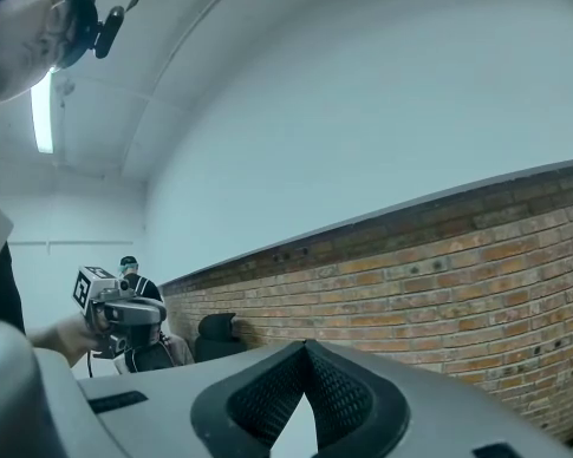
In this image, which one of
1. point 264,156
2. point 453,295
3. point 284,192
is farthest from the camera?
point 264,156

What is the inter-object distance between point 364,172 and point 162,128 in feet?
7.990

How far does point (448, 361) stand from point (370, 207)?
2.197 feet

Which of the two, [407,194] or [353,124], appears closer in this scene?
[407,194]

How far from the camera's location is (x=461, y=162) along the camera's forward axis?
0.383 metres

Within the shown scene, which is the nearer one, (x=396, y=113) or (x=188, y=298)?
(x=396, y=113)

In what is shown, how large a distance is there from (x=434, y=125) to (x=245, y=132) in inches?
36.93

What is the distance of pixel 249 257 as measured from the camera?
110.2 cm

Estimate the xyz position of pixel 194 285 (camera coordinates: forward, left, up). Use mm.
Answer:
(1586, 898, -517)

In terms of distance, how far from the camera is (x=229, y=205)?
1028mm

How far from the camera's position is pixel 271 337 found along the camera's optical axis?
0.941m

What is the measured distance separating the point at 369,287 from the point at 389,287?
81 millimetres

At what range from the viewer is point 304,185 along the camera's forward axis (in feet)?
2.357

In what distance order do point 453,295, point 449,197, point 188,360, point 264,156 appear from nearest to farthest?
point 453,295 < point 449,197 < point 264,156 < point 188,360

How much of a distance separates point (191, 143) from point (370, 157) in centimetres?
160.0

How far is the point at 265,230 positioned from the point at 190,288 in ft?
4.335

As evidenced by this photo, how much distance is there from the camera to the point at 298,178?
0.742m

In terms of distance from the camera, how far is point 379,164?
0.542 meters

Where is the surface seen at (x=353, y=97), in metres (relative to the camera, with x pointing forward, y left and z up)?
(0.616, -0.252, 0.534)

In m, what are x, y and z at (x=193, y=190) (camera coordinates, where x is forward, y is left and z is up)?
(1.379, 0.747, 0.319)

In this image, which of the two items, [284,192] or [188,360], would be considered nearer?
[284,192]

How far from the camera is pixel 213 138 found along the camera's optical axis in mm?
1262

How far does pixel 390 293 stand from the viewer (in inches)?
23.33
